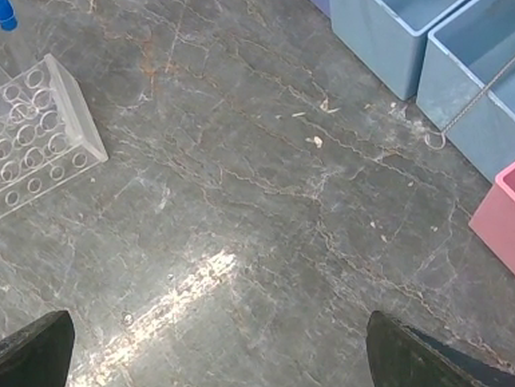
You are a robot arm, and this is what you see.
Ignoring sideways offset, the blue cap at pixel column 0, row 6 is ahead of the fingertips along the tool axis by 23.1 centimeters.
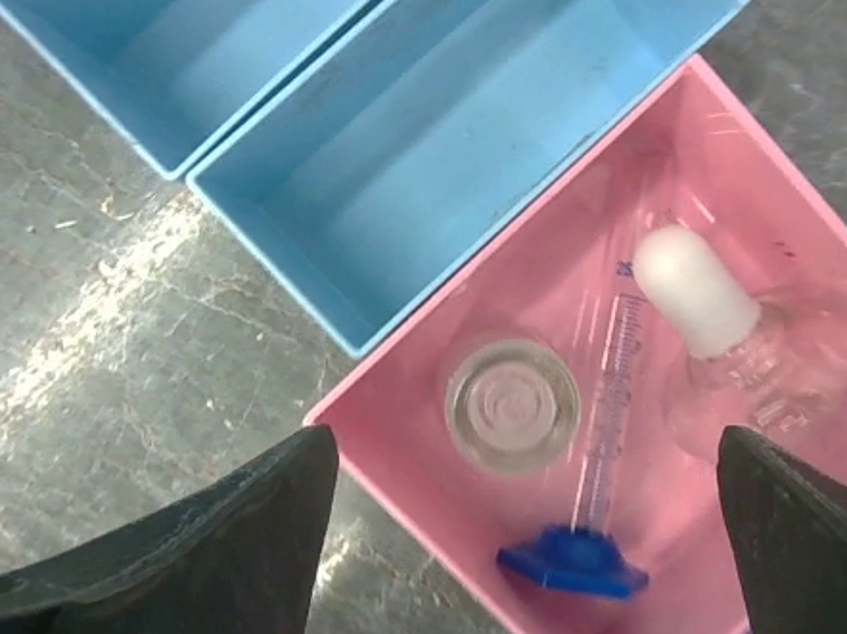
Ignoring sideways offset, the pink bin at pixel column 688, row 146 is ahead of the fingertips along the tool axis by 15.6 centimeters.
